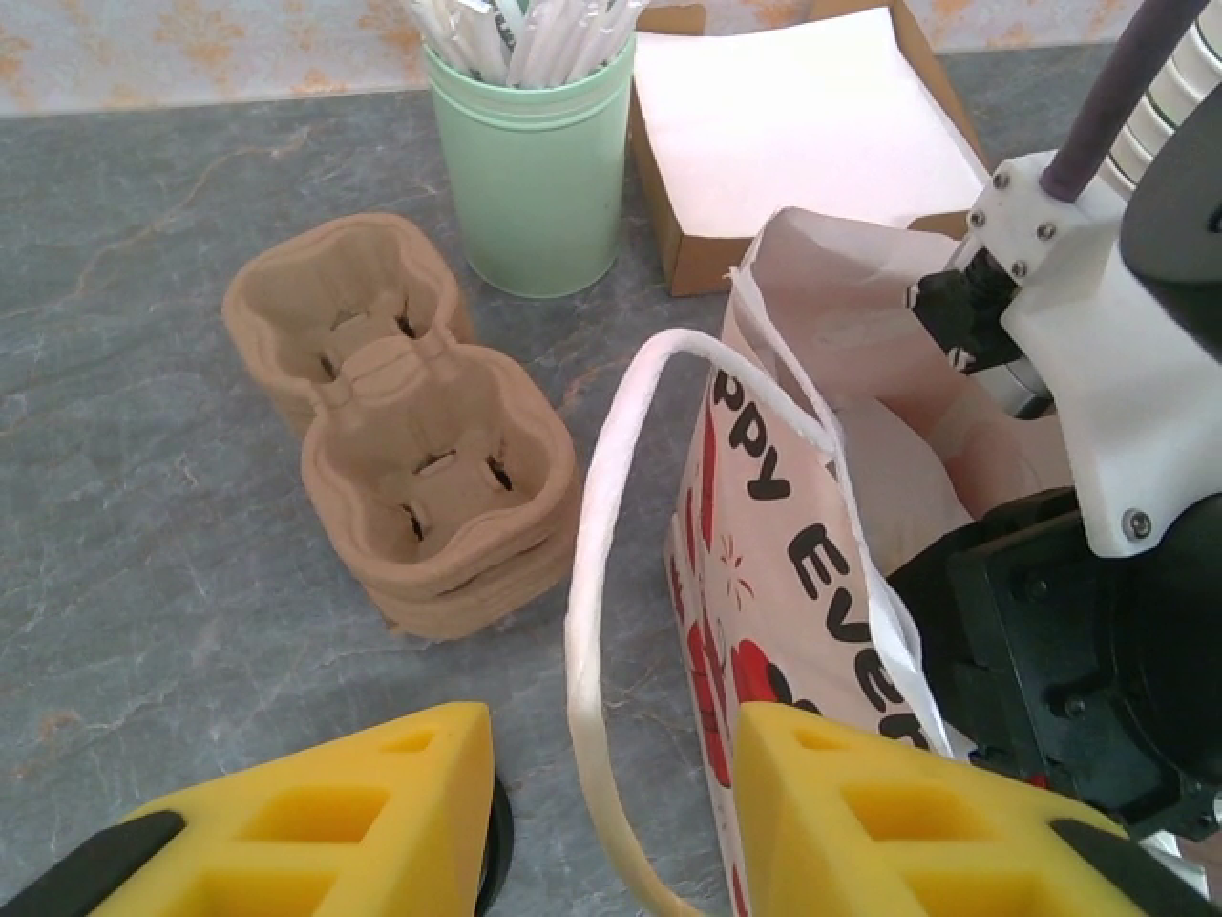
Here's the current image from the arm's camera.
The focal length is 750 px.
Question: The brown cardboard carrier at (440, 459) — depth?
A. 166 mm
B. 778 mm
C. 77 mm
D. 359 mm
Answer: D

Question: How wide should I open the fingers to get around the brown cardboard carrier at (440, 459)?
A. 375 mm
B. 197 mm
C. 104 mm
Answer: C

